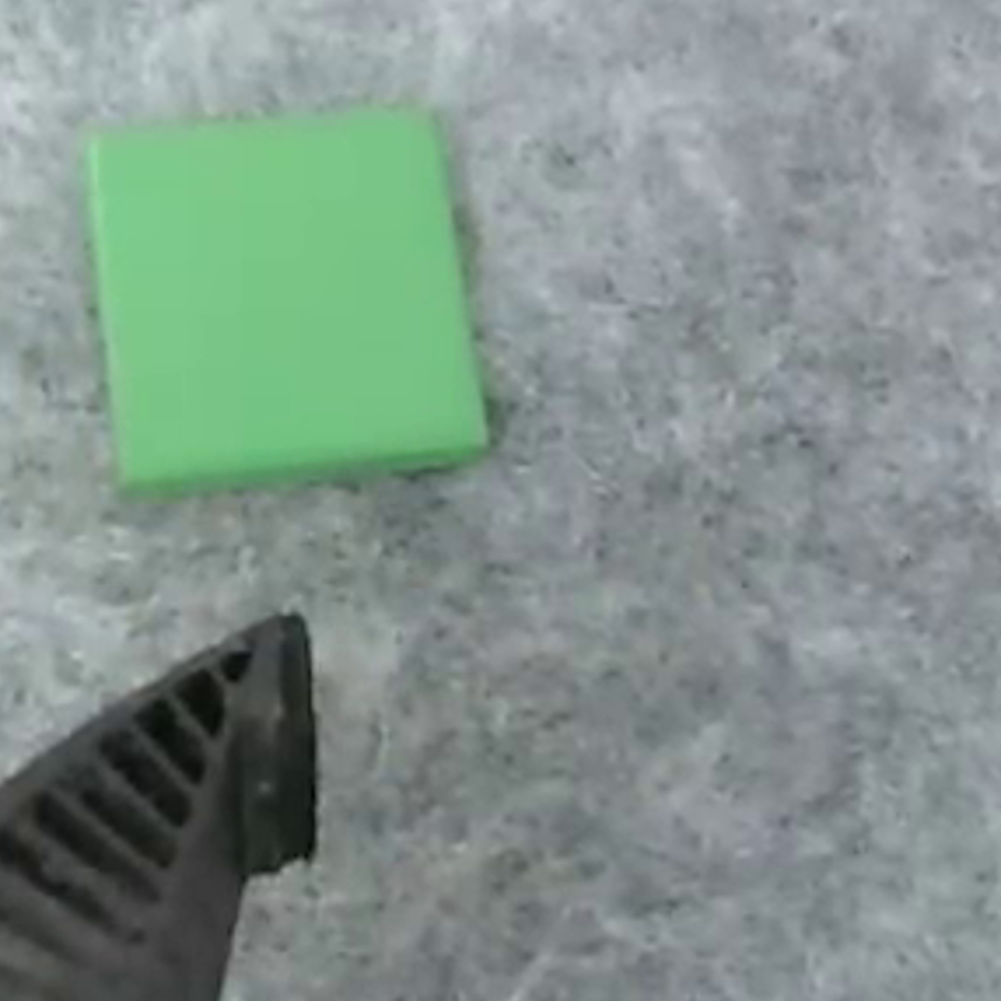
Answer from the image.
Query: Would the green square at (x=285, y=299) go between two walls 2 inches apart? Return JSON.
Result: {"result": true}
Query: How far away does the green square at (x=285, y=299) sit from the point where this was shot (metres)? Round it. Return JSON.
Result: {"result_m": 0.16}
